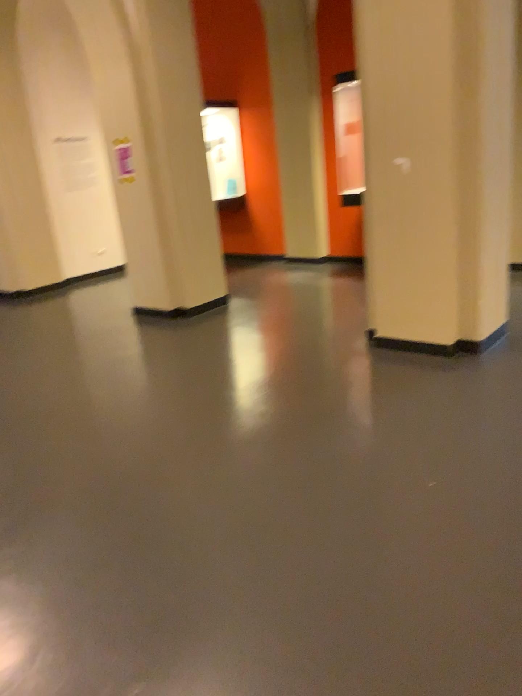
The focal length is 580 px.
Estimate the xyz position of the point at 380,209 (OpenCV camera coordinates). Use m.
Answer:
(0.80, -0.86, 3.82)

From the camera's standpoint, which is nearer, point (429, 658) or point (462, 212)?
point (429, 658)

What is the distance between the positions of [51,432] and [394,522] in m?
2.07

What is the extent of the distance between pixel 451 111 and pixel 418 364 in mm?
1563

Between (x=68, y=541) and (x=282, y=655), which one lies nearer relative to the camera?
(x=282, y=655)

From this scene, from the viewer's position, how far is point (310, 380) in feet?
12.3

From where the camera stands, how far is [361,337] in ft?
14.7

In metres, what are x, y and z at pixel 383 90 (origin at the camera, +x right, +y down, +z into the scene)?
(0.76, -1.54, 3.55)

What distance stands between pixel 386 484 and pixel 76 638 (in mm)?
1354

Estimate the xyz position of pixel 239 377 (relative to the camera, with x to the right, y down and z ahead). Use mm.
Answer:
(-138, 253, 3900)

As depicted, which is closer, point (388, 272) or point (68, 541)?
point (68, 541)

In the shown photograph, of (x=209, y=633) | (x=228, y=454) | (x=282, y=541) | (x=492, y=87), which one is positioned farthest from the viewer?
(x=492, y=87)

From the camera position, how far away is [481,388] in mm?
3346

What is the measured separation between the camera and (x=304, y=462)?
9.05 ft

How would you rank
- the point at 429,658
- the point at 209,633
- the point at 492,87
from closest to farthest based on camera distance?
the point at 429,658
the point at 209,633
the point at 492,87

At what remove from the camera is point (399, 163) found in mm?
3637

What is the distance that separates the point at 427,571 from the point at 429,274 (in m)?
2.19

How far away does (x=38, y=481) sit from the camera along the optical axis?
9.34 feet

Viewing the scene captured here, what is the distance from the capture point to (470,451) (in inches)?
106

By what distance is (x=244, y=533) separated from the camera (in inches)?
90.0

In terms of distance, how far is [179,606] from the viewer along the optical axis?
194 cm

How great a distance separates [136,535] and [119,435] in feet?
3.23

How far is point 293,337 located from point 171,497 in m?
2.30
